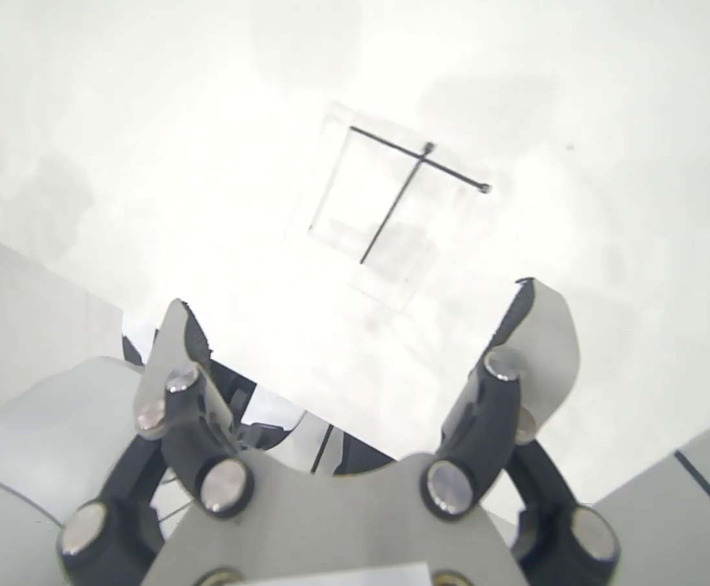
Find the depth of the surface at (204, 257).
26.9 centimeters.
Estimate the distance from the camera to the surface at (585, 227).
17.4 centimeters.
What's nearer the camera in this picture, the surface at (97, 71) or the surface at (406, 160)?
The surface at (406, 160).
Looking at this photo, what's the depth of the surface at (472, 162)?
17.7 centimeters.
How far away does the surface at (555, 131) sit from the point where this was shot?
15.9 centimeters.
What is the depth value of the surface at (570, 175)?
16.6 centimeters.
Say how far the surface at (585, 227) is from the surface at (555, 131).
6.1 centimeters.
